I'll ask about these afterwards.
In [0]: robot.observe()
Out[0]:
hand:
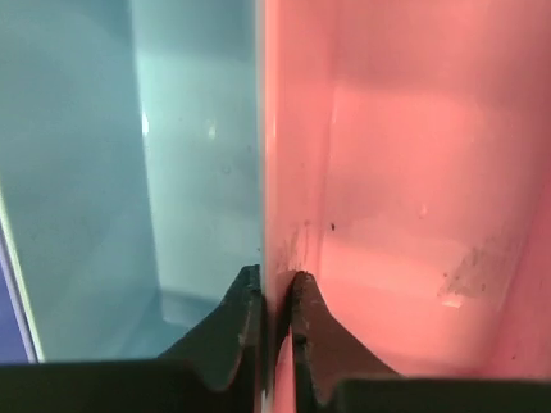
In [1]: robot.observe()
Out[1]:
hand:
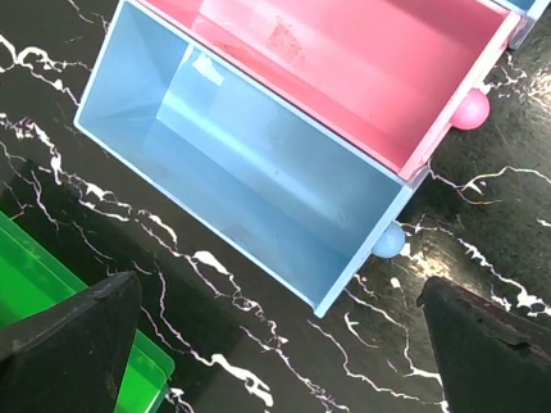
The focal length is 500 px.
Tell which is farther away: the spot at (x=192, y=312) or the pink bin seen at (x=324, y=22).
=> spot at (x=192, y=312)
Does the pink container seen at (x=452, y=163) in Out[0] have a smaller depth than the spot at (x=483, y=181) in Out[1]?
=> yes
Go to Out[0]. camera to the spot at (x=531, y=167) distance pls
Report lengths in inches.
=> 6
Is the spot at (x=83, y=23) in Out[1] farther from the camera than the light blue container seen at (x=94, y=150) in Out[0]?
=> yes
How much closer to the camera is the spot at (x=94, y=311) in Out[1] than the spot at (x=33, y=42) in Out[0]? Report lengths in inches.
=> 1
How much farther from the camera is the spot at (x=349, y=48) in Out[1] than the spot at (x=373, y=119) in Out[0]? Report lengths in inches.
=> 5
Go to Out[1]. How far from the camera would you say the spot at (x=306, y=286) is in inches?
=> 10
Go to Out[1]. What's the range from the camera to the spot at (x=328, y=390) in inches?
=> 13
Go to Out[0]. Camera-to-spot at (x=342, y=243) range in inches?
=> 7
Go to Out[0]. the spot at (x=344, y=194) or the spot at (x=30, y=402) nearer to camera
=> spot at (x=30, y=402)
